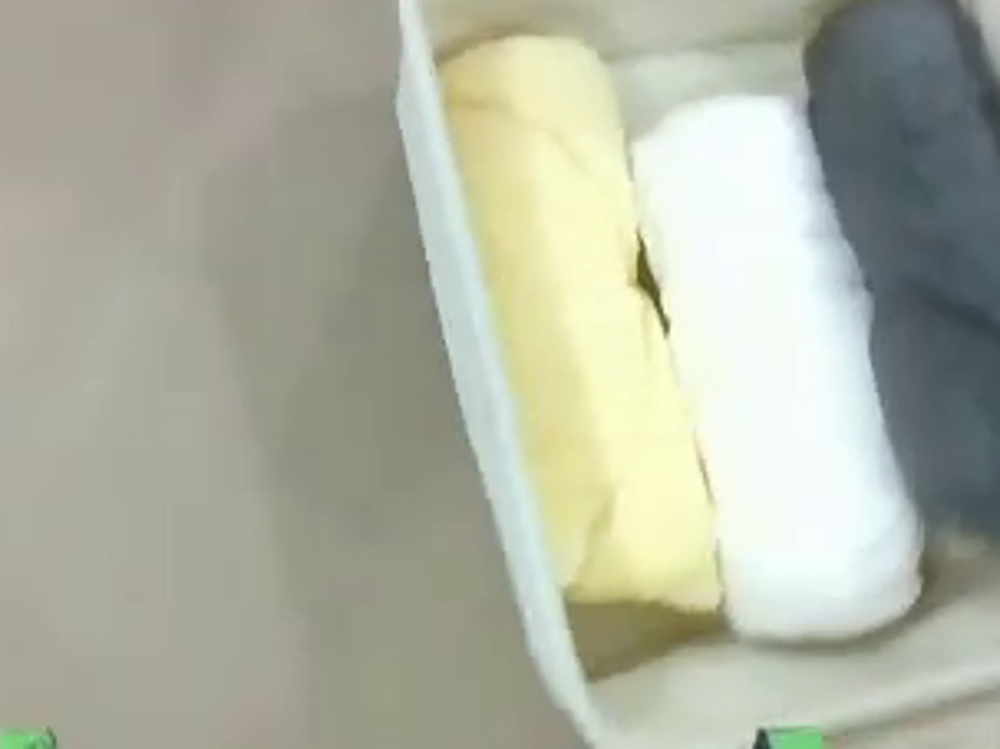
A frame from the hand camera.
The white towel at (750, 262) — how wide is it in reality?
6.9 centimeters
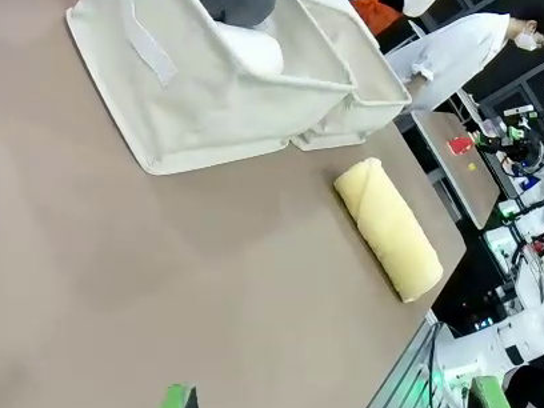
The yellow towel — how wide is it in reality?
7.8 centimeters
